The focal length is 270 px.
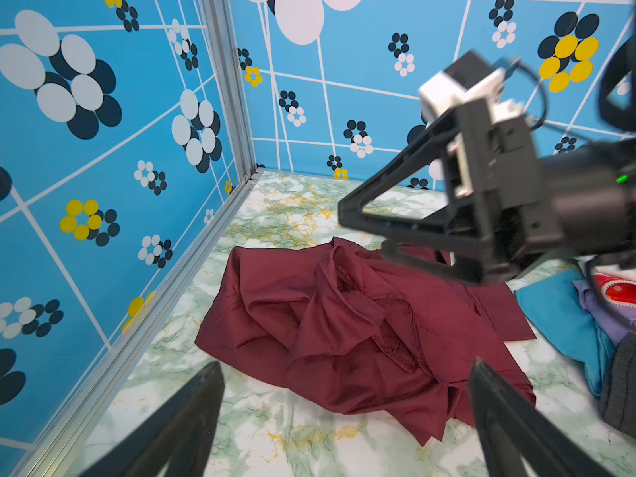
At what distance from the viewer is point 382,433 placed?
0.977 feet

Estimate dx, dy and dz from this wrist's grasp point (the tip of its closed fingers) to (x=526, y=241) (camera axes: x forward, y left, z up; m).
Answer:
(0.019, -0.088, 0.044)

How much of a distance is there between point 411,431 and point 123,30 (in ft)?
1.854

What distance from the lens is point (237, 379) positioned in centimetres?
34.5

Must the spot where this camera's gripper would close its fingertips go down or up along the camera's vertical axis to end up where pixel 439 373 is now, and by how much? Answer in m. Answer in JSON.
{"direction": "down", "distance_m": 0.091}

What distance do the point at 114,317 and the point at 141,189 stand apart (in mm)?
177

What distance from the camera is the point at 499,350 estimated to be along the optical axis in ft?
1.042

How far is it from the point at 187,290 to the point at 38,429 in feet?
0.638

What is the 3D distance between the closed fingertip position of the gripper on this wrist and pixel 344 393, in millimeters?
231

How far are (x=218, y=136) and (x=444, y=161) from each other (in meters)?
0.549

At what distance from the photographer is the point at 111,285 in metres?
0.404

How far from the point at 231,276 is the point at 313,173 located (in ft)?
1.282

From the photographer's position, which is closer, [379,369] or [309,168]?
[379,369]

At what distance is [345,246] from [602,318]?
37.9 cm

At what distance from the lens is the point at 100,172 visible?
0.361 metres

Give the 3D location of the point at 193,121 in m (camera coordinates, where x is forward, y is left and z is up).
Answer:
(0.506, 0.227, 0.204)

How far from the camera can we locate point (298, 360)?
30.1 centimetres

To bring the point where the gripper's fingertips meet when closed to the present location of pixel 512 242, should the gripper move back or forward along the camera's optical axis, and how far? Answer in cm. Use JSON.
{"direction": "forward", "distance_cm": 2.9}

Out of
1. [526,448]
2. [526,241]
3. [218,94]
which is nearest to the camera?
[526,448]

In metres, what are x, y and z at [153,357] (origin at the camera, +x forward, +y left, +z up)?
(0.364, 0.204, -0.138)

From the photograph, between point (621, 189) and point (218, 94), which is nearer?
point (621, 189)

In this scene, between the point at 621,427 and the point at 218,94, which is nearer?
the point at 621,427

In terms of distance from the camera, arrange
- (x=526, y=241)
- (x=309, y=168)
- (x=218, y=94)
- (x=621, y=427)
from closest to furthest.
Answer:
1. (x=526, y=241)
2. (x=621, y=427)
3. (x=218, y=94)
4. (x=309, y=168)

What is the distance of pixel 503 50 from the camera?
0.436 metres

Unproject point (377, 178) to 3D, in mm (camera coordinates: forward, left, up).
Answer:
(148, -34, 32)

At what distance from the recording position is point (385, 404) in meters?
0.292

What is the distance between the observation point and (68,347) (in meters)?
0.364
